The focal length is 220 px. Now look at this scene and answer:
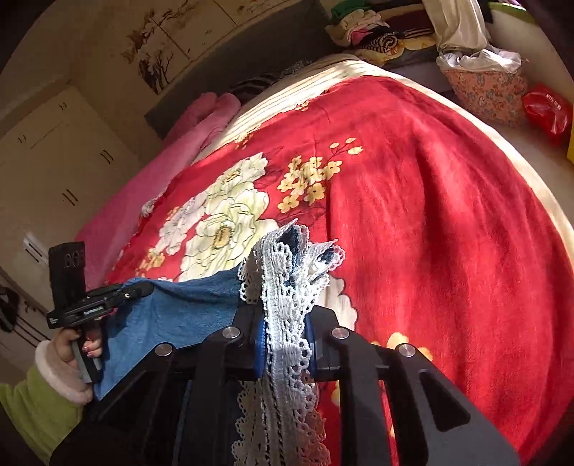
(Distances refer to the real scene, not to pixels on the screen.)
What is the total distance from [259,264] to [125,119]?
3.198 meters

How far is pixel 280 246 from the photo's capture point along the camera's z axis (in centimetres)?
11.2

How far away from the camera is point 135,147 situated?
2.332 metres

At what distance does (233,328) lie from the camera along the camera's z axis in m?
0.078

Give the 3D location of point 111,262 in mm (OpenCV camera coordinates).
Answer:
(-673, 106, 656)

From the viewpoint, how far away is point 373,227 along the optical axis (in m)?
0.154

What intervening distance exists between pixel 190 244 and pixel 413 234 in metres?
0.299

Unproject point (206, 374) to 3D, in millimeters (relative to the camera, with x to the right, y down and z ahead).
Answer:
(-24, 42, 54)

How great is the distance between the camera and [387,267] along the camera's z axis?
13.2 cm

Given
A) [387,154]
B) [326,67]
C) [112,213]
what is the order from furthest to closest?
1. [326,67]
2. [112,213]
3. [387,154]

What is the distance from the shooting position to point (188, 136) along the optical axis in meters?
0.898

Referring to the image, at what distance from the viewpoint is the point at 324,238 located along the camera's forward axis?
0.178m

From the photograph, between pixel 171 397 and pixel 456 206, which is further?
pixel 456 206

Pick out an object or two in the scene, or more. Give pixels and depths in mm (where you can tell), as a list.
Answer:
- flowered basket [488, 93]
- red bag [547, 111]
- pink blanket roll [172, 153]: 832 mm
- denim [179, 312]: 199 mm

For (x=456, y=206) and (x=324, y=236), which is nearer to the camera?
(x=456, y=206)

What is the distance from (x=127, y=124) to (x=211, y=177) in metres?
2.794

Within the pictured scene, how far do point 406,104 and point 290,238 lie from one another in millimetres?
283

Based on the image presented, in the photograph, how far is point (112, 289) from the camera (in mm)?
248
